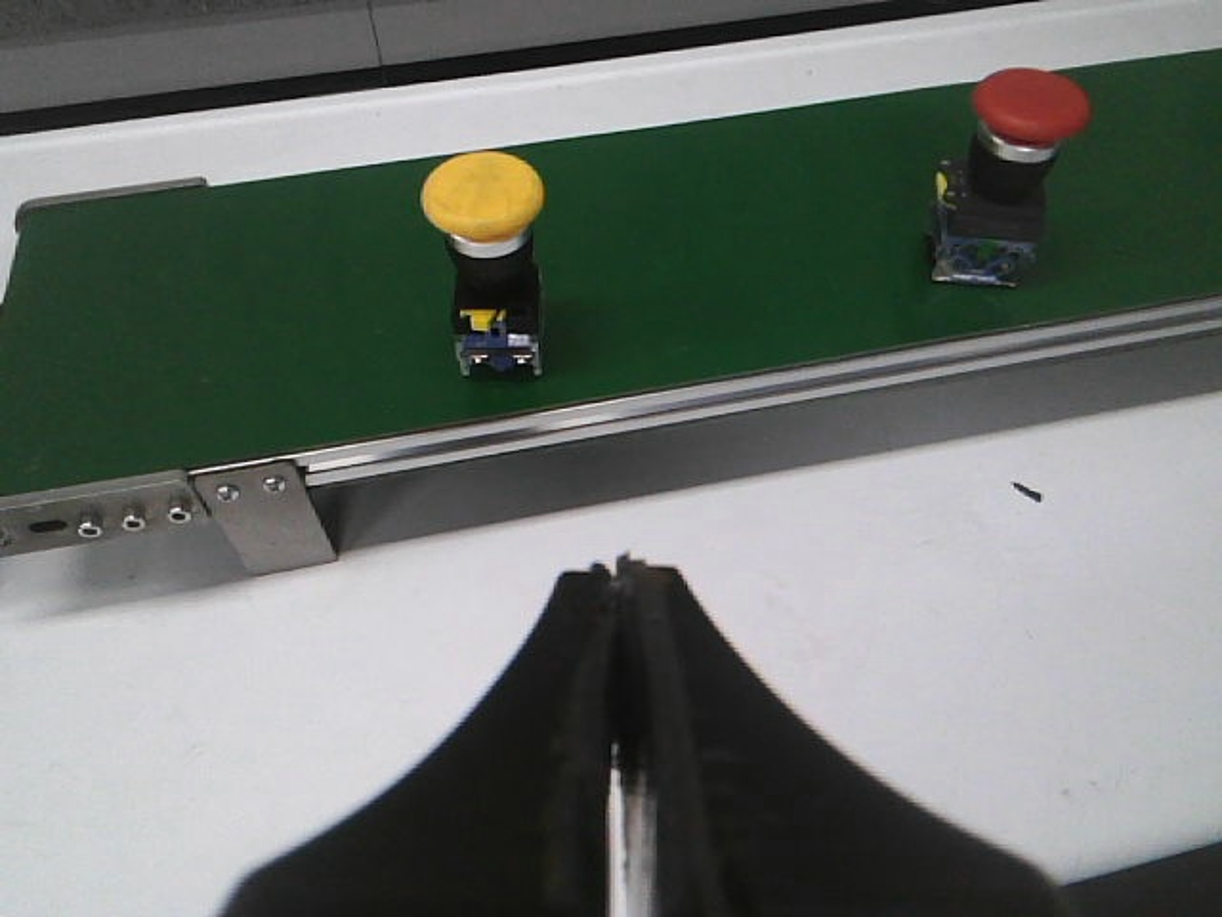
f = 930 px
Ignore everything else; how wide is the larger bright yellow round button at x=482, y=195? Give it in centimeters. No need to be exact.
I'd say 4 cm.
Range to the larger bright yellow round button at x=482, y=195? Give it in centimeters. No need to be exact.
Estimated at 29 cm.
